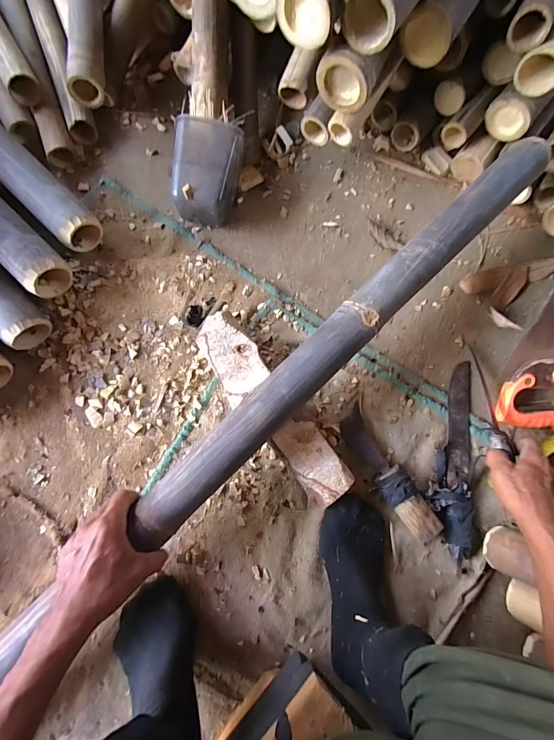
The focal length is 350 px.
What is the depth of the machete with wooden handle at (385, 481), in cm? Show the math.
Endpoints: (346, 414), (432, 541)
Actual size ~ 24.2 cm
Apparent size = sqrt((432 - 346)**2 + (541 - 414)**2) = 153 px
Distance from the camera = focal length * actual size / apparent size = 350 * 24.2 / 153 = 55.4 cm
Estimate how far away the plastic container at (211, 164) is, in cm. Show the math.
Endpoints: (212, 119), (205, 226)
Actual size ~ 18.4 cm
Apparent size = sqrt((212 - 205)**2 + (226 - 119)**2) = 107 px
Distance from the camera = focal length * actual size / apparent size = 350 * 18.4 / 107 = 60.2 cm
